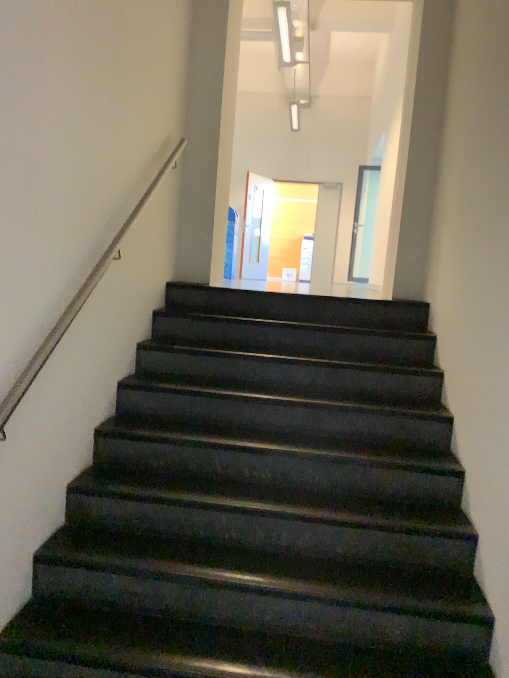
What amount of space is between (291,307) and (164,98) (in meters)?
1.43

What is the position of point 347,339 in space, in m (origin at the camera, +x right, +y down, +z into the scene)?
(0.54, 0.04, 3.27)

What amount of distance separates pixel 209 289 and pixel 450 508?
200 cm

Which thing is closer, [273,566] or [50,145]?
[50,145]

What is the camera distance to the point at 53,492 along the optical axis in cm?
219

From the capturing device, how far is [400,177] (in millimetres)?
3840

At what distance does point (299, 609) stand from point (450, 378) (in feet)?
4.30

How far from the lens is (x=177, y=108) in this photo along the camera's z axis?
3.58 metres

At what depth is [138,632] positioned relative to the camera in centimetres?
194

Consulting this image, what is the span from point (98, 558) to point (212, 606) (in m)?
0.46

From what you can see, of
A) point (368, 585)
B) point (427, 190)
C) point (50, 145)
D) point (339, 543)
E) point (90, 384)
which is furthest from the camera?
point (427, 190)

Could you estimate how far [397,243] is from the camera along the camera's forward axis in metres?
3.92

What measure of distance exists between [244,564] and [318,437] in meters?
0.73

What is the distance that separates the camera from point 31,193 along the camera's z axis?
71.3 inches

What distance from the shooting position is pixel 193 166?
3834mm

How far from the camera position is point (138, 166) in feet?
9.43

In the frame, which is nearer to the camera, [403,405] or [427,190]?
[403,405]

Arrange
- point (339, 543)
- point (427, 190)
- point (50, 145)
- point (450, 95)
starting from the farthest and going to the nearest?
point (427, 190) > point (450, 95) > point (339, 543) > point (50, 145)

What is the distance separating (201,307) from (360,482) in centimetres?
156

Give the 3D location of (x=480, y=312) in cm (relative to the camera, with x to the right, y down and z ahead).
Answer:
(97, -8, 243)

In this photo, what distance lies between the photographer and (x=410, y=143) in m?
3.72

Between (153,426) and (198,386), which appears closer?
(153,426)

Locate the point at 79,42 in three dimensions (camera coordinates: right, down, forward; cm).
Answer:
(-63, -105, 205)
